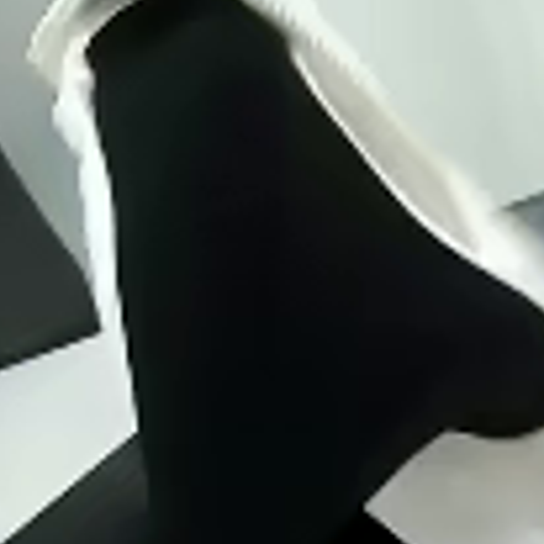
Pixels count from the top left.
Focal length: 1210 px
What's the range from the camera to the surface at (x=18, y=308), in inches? 50.8 inches
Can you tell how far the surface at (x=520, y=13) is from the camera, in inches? 47.5 inches
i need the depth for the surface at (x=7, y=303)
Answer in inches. 50.7 inches
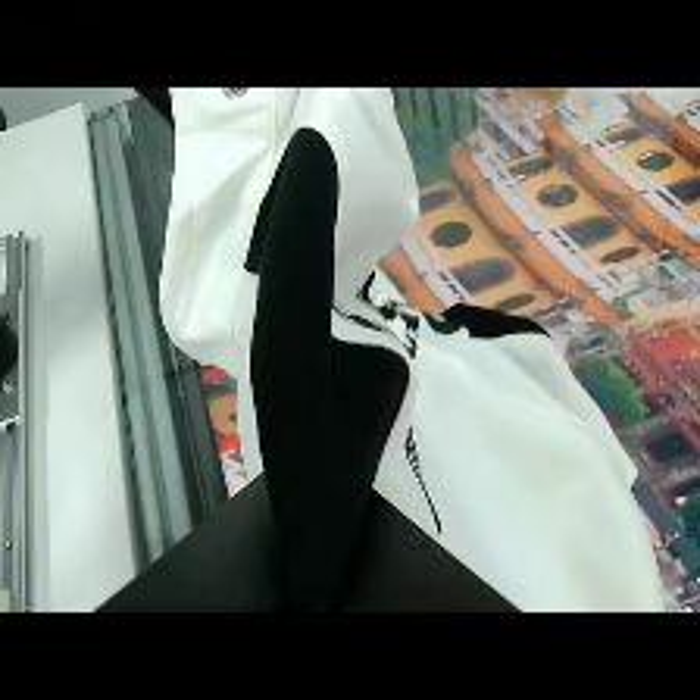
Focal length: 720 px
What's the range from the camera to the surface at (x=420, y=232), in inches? 26.5 inches
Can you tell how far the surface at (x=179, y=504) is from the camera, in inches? 21.0 inches
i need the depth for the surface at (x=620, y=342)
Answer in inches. 20.6 inches
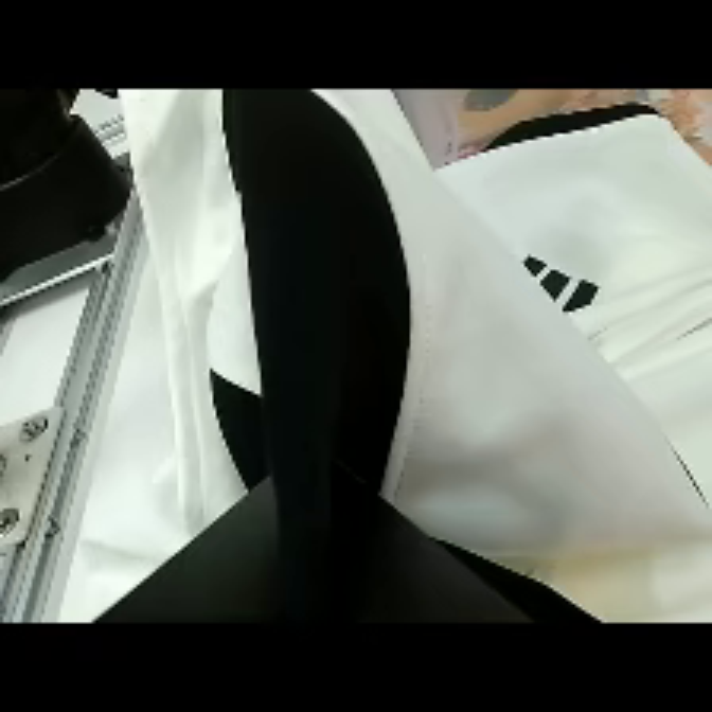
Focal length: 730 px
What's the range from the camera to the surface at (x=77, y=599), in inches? 15.3 inches
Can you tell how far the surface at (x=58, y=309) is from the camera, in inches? 24.7 inches
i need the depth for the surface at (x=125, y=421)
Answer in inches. 18.8 inches
